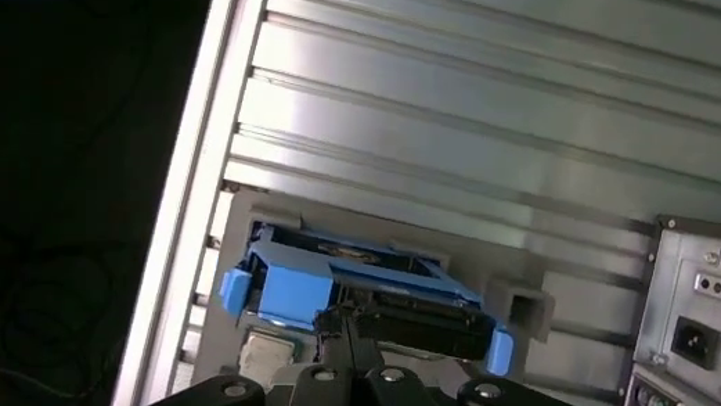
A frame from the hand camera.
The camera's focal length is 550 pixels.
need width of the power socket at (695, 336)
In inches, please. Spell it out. One inch.
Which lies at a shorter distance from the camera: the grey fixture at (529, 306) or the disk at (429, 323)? The disk.
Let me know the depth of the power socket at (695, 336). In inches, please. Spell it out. Thirteen inches.
